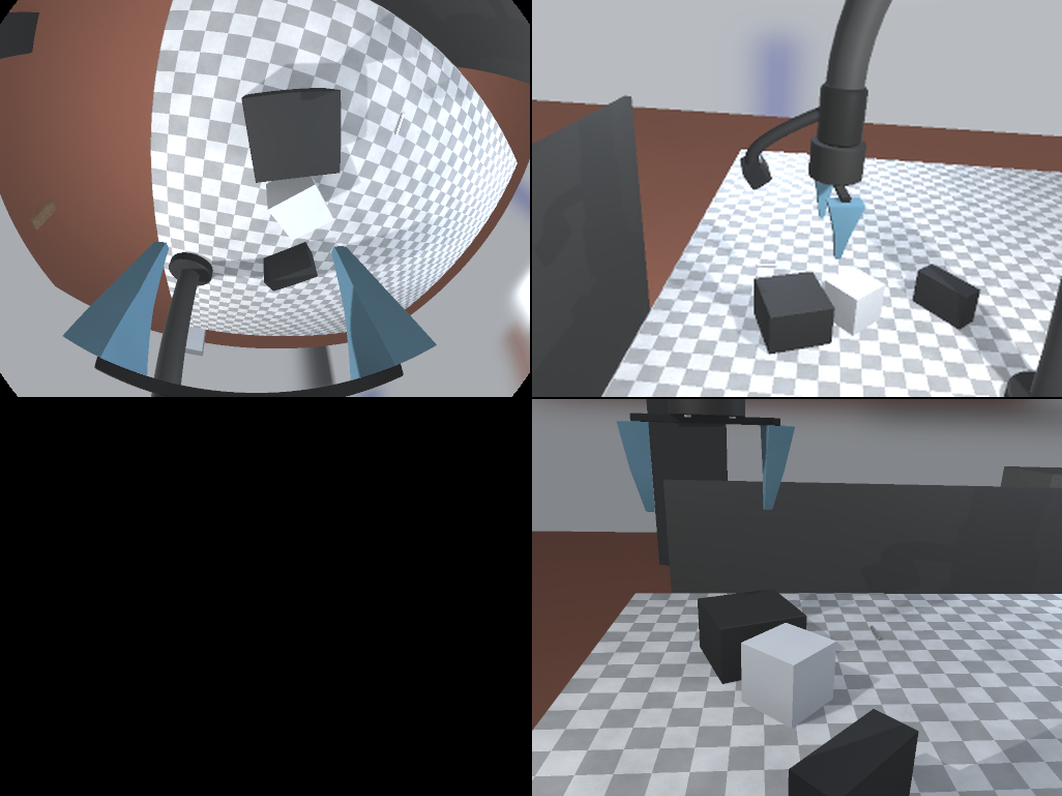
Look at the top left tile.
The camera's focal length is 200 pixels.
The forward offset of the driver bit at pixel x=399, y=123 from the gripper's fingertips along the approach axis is 16.1 cm.
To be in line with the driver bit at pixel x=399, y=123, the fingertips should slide 19.8 cm right.
